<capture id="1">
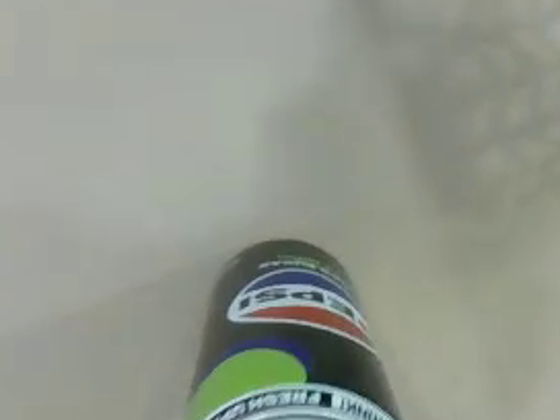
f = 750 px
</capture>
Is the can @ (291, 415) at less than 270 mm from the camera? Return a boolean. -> true
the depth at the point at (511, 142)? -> around 269 mm
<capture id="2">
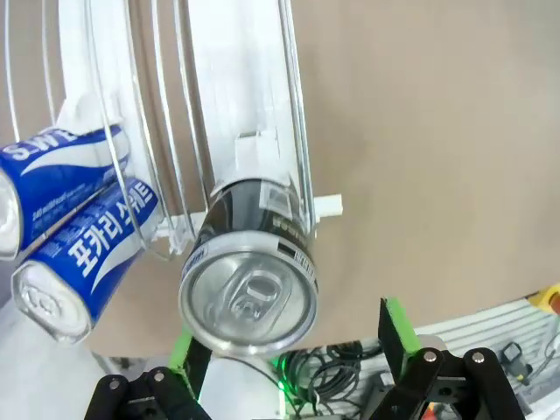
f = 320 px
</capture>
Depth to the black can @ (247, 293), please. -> around 113 mm
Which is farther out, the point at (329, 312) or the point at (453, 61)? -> the point at (329, 312)
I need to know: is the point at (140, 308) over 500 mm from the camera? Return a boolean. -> false
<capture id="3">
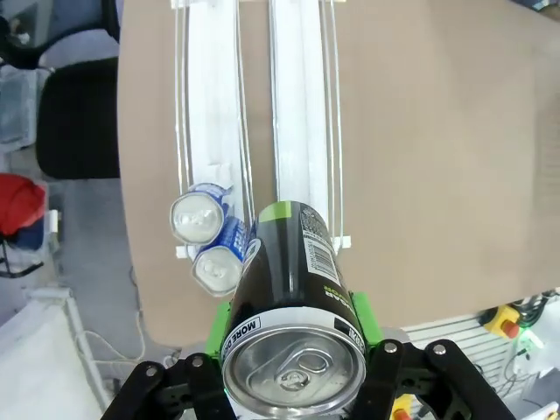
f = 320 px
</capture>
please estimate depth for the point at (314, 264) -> around 146 mm
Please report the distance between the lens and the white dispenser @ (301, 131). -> around 406 mm
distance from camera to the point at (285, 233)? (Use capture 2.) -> around 121 mm
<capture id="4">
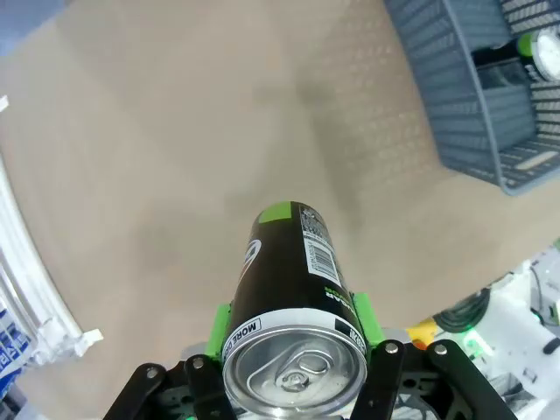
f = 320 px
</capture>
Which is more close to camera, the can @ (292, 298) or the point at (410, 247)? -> the can @ (292, 298)
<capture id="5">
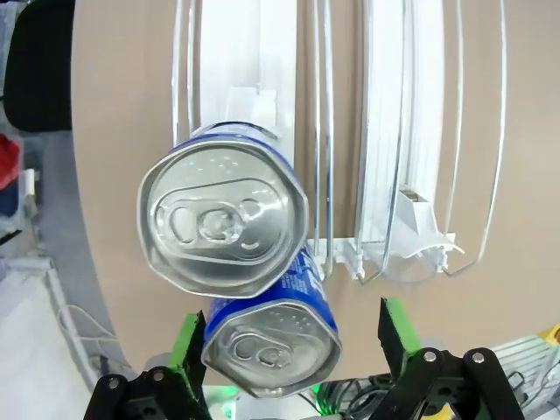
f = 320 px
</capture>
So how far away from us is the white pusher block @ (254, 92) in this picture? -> around 203 mm
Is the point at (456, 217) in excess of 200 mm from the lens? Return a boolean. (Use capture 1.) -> true
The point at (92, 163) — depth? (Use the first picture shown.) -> around 267 mm
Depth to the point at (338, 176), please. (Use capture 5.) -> around 231 mm
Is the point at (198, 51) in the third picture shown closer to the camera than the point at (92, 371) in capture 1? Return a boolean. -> false
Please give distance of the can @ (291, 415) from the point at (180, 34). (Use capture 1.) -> around 159 mm
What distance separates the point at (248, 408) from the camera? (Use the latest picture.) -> around 436 mm
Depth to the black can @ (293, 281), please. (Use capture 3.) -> around 131 mm
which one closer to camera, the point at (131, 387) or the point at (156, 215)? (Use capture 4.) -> the point at (131, 387)
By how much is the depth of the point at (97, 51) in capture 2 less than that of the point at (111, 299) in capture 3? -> 1212 mm
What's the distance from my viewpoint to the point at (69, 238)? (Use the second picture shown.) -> around 138 mm
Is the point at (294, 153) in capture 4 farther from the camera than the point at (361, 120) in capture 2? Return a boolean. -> true
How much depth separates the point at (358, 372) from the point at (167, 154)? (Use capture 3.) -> around 295 mm
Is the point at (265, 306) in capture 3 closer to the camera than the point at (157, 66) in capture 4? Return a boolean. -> true
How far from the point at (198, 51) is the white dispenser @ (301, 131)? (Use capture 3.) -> around 177 mm
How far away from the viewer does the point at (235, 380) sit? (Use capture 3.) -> around 112 mm
